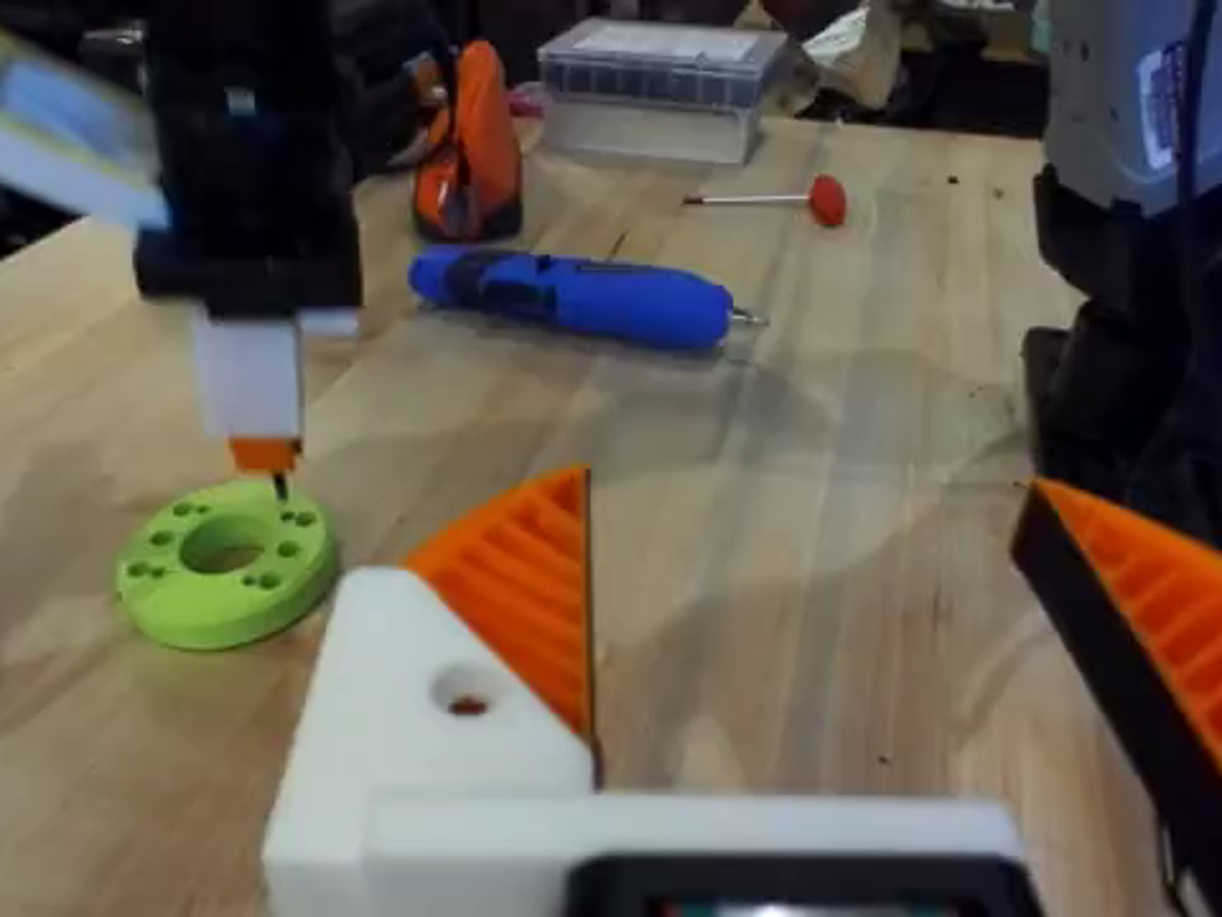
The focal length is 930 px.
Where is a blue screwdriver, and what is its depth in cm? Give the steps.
Location: (655, 306)
Endpoints: (410, 276), (763, 320)
Span in the image = √((763 - 410)² + (320 - 276)²) = 356 px
Actual span ≈ 22.5 cm
Distance = focal length × actual span / span in the image = 930 × 22.5 / 356 = 58.8 cm
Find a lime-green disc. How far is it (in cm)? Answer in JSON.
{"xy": [225, 571], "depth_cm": 40.9}
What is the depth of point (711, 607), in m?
0.39
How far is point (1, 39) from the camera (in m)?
0.29
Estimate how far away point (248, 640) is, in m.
0.37
